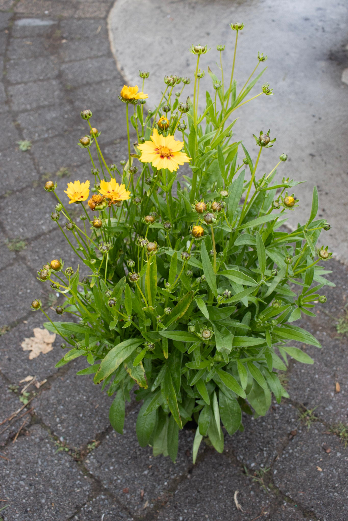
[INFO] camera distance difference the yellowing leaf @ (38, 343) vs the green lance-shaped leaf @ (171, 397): 11 in
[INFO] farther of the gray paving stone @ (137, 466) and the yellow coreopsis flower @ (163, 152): the gray paving stone
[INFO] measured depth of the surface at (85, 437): 35 in
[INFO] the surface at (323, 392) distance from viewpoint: 37 in
